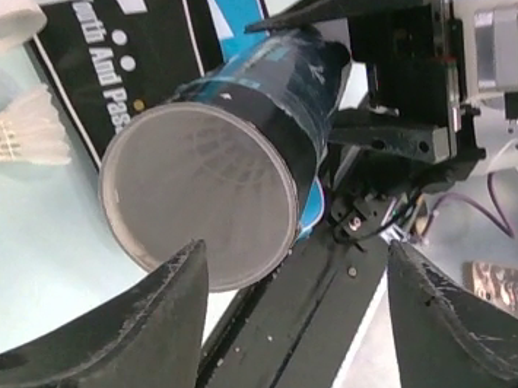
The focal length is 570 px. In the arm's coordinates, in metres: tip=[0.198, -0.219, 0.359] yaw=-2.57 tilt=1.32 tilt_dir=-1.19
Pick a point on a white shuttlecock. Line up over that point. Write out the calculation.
White shuttlecock: at (22, 134)
Going straight down, the gripper lands at: (14, 349)
Offset right in the picture ≈ -0.027 m
Offset up in the picture ≈ 0.150 m
Picture right, in the arm's axes = (cos(yaw), sin(yaw)) = (cos(-2.57), sin(-2.57)) = (-0.841, -0.541)
Picture up, in the arm's axes = (-sin(yaw), cos(yaw)) = (0.541, -0.841)
Move = offset right × picture right + offset up × picture up = -0.027 × (-0.841, -0.541) + 0.150 × (0.541, -0.841) = (0.104, -0.112) m
Goal = tip + move = (0.198, -0.219) + (0.104, -0.112) = (0.302, -0.331) m
Length of the move = √(0.104² + (-0.112)²) = 0.153 m
Already lined up (within 0.02 m)? 0.153 ≥ 0.02, so no
